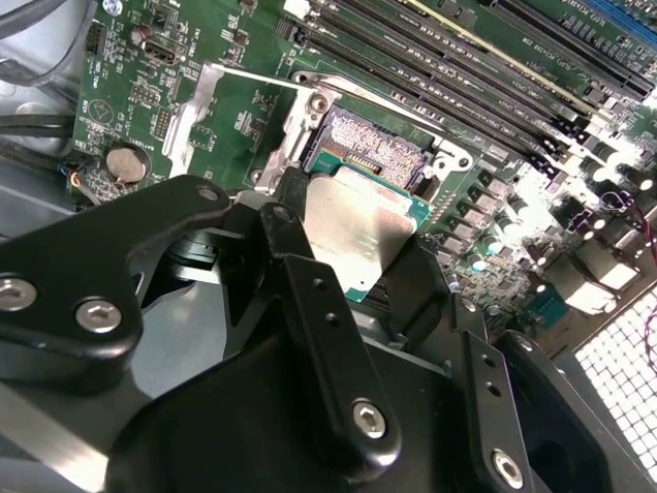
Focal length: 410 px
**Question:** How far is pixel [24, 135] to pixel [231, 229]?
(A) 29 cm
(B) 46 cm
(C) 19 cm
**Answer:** C

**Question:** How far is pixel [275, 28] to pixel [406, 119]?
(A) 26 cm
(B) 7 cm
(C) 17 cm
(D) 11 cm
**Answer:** B

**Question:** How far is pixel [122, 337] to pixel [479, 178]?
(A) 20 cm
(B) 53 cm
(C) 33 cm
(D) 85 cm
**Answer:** A

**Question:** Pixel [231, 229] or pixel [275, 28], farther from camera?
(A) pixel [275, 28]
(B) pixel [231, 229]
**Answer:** A

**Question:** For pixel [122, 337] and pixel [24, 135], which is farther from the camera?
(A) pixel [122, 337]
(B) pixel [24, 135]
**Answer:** B

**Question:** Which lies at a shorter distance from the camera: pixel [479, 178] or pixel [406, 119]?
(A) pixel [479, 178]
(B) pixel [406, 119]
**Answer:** B

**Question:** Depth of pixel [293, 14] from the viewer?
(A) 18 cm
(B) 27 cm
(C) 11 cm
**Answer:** A

